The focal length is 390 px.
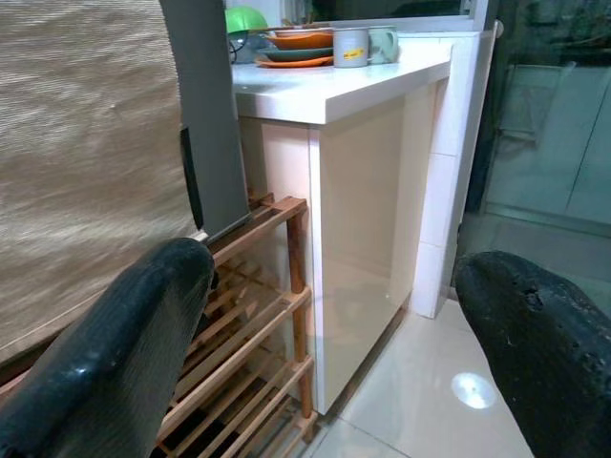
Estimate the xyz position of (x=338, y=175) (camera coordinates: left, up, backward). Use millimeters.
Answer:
(-54, 84, -665)

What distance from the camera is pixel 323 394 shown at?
0.843 meters

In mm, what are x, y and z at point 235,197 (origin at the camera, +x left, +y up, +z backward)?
(100, 37, -546)

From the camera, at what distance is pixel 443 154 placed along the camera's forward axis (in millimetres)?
1001

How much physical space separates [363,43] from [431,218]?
491 millimetres

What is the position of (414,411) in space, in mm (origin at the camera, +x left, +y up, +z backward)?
(-264, -459, -948)

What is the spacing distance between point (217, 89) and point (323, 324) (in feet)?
1.601

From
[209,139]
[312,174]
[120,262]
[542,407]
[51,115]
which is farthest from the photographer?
[312,174]

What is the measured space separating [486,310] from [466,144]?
102.0 centimetres

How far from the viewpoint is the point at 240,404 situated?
29.52 inches

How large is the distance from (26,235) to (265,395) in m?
0.596

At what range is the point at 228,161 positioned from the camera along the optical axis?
20.24 inches

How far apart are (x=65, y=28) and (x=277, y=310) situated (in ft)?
1.723

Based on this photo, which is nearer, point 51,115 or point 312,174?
point 51,115

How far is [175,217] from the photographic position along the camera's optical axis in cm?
44.0

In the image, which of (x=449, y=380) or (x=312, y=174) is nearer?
(x=312, y=174)

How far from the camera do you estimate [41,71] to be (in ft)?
0.970

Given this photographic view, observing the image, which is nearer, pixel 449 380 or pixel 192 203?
pixel 192 203

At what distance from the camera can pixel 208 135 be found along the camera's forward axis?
463mm

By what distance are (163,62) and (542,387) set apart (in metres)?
0.401

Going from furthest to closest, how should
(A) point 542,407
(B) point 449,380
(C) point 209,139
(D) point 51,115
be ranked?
(B) point 449,380
(C) point 209,139
(D) point 51,115
(A) point 542,407

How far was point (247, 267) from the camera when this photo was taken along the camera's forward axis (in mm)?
693

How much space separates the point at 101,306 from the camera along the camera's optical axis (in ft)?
0.217
